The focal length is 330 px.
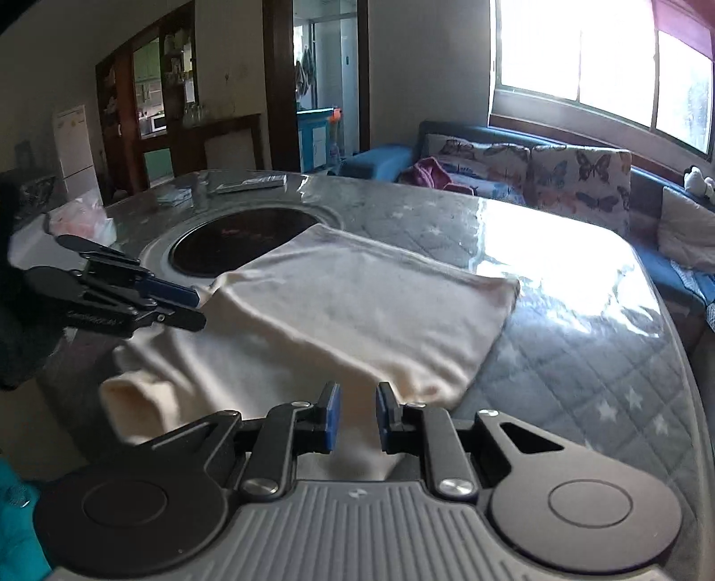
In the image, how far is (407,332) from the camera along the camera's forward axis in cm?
28.1

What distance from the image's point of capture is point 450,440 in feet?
0.253

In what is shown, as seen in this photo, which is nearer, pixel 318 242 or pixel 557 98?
pixel 318 242

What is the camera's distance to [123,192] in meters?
3.081

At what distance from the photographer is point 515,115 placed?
1934 mm

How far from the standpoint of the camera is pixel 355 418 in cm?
17.9

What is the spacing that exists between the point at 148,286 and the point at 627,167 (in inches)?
79.62

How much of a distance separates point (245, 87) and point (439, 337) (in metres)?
2.542

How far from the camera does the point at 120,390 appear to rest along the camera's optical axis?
0.616 feet

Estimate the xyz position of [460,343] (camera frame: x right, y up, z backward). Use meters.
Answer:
(0.085, -0.029, -0.266)

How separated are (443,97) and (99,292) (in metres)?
2.031

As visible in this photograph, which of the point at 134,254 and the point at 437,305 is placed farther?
the point at 134,254

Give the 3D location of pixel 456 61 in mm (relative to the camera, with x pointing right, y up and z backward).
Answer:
(572, 1443, -1464)

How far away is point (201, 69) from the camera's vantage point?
1940mm

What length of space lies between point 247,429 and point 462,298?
0.892ft

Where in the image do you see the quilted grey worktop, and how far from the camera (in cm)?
(581, 367), 24.4 cm

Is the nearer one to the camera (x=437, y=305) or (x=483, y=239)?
(x=437, y=305)

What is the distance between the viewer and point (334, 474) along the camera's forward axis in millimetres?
154
